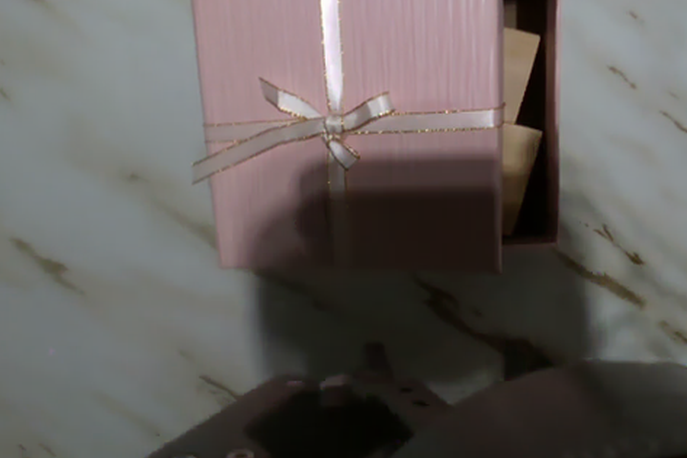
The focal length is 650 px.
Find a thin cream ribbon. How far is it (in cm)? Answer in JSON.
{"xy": [256, 137], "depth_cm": 33.4}
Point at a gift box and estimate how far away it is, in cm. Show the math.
Position in the image: (352, 71)
Endpoints: (205, 118), (506, 113)
Size in the image = sqrt((506 - 205)^2 + (118 - 113)^2) = 301 px
Real size: about 15.0 cm
Distance from the camera = focal length * real size / size in the image = 650 * 15.0 / 301 = 32.4 cm
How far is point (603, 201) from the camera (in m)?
0.420
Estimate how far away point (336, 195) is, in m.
0.332
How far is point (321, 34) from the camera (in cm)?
31.6
